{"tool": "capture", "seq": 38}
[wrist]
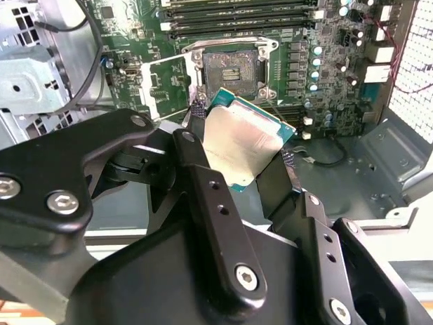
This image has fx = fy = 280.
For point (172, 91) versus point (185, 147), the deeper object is point (172, 91).
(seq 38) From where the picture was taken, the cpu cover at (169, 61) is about 30 centimetres away.
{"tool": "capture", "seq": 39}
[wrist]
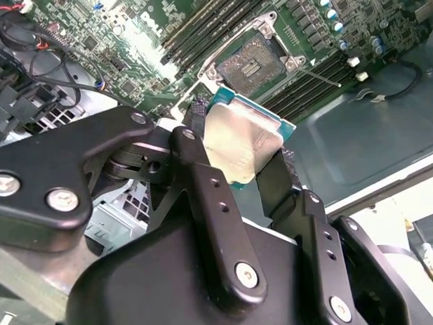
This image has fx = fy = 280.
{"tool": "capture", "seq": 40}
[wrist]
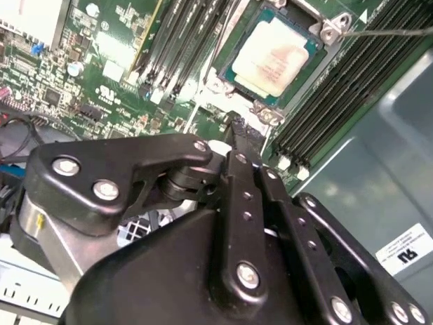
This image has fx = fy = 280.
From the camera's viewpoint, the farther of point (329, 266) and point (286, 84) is point (286, 84).
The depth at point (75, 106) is 23 centimetres.
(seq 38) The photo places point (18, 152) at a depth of 7 centimetres.
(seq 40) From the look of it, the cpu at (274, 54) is 19 centimetres from the camera.
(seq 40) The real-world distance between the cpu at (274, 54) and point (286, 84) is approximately 2 centimetres.
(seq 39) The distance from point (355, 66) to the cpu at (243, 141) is 21 centimetres.
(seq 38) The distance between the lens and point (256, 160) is 15 centimetres.
